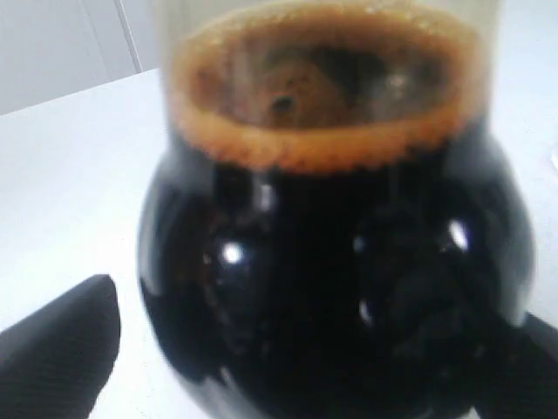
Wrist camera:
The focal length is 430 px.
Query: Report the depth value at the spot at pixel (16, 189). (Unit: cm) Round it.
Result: 36 centimetres
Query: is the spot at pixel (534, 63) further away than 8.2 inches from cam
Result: yes
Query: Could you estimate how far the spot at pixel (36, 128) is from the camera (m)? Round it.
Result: 0.43 metres
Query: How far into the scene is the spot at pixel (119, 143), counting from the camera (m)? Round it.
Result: 0.40 metres
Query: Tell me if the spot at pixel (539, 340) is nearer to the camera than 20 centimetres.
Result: yes
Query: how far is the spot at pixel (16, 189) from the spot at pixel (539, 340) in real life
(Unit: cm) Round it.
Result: 39 centimetres
